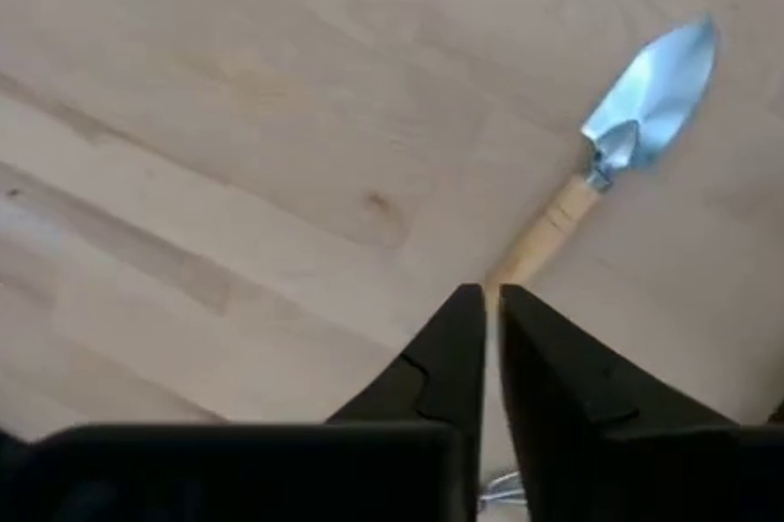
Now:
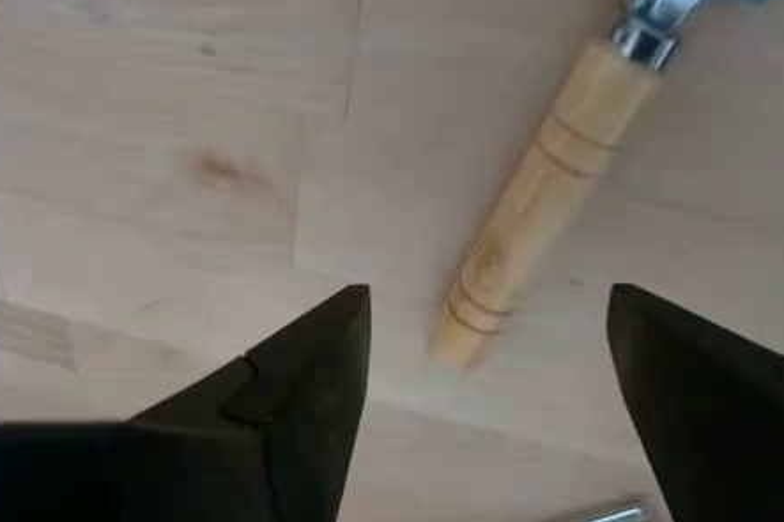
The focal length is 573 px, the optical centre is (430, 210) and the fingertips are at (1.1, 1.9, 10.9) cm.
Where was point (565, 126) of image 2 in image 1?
[560, 208]
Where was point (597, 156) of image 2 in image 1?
[570, 224]
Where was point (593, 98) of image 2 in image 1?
[572, 198]
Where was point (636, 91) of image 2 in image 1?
[589, 198]
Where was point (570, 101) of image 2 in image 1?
[563, 197]
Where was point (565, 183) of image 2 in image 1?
[553, 234]
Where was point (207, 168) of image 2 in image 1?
[371, 200]
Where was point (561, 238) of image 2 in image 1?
[547, 265]
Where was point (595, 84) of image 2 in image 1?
[573, 192]
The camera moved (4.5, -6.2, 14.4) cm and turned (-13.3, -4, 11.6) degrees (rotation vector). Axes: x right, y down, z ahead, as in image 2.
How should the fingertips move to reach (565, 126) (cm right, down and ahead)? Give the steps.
Same point in image 1: (560, 208)
Lens distortion: small
Corrected for the turn = (560, 208) rotated by (13.3, 4, -11.6) degrees = (591, 40)
Shift in y = 40 - 126 = -86 px
Pixels from centre = 40 - 210 = -170 px
Depth = (focal length × move down - pixels from centre × move ahead) / shift = (573 × (-6.2) - (-170) × 14.4) / (-86) = (-3552.6 - (-2448)) / (-86) = -1104.6 / (-86) = 12.8 cm
Right of the camera = (x - centre x) × depth / focal length = (565 - 430) × 12.8 / 573 = 3.0 cm
Down from the camera = (y - centre y) × depth / focal length = (126 - 210) × 12.8 / 573 = -1.9 cm
From the fingertips = (right, down, depth) - fingertips = (3.0, -1.9, 12.8) - (1.1, 1.9, 10.9) = (1.9, -3.8, 1.9) cm
Is that point where the fingertips would close? no
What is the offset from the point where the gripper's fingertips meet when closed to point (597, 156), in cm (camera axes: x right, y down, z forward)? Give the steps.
Same point in image 1: (570, 224)
Lens distortion: small
Corrected for the turn = (570, 224) rotated by (13.3, 4, -11.6) degrees = (604, 55)
Shift in y = 55 - 156 = -101 px
Pixels from centre = 55 - 210 = -155 px
Depth = (focal length × move down - pixels from centre × move ahead) / shift = (573 × (-6.2) - (-155) × 14.4) / (-101) = (-3552.6 - (-2232)) / (-101) = -1320.6 / (-101) = 13.1 cm
Right of the camera = (x - centre x) × depth / focal length = (597 - 430) × 13.1 / 573 = 3.8 cm
Down from the camera = (y - centre y) × depth / focal length = (156 - 210) × 13.1 / 573 = -1.2 cm
From the fingertips = (right, down, depth) - fingertips = (3.8, -1.2, 13.1) - (1.1, 1.9, 10.9) = (2.7, -3.1, 2.2) cm
Is that point where the fingertips would close? no
